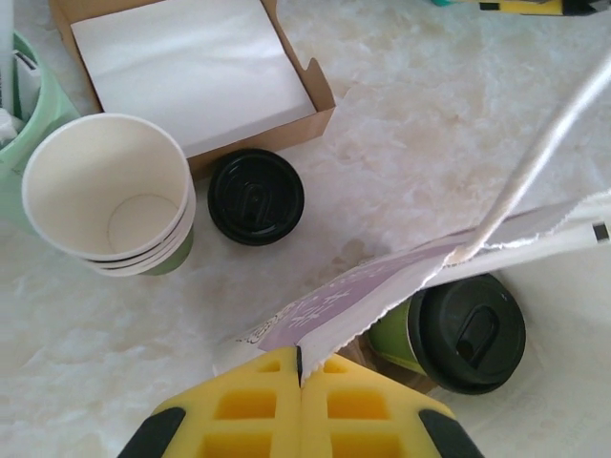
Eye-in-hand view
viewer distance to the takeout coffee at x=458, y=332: 250 mm
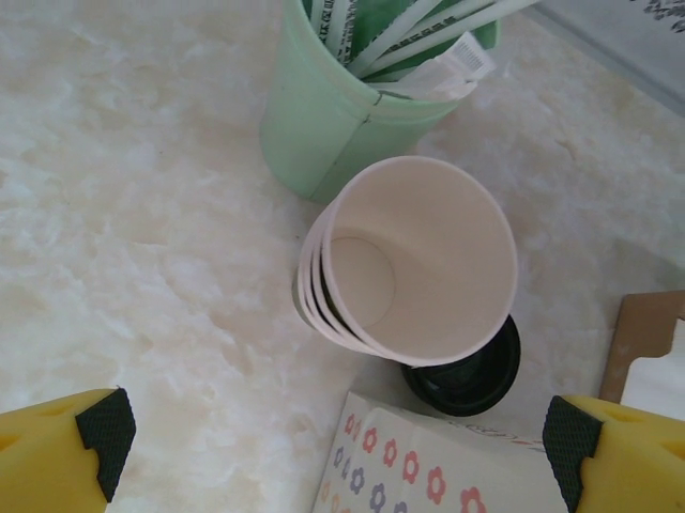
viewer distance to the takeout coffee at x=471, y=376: 312 mm
